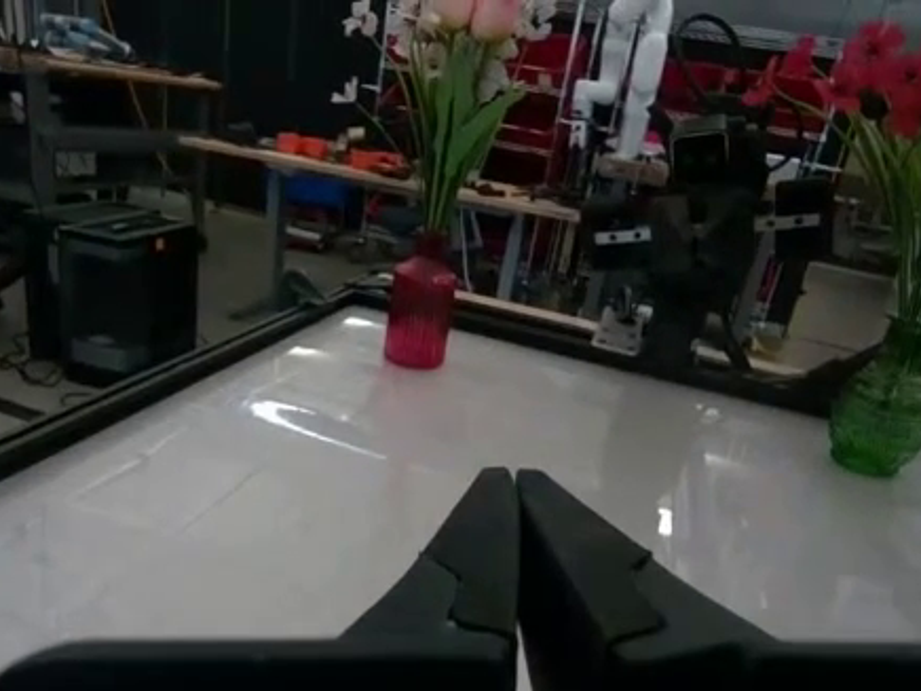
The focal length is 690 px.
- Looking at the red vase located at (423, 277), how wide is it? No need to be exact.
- 2 inches
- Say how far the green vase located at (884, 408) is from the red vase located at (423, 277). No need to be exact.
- 16 inches
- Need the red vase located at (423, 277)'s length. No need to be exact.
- 5 inches
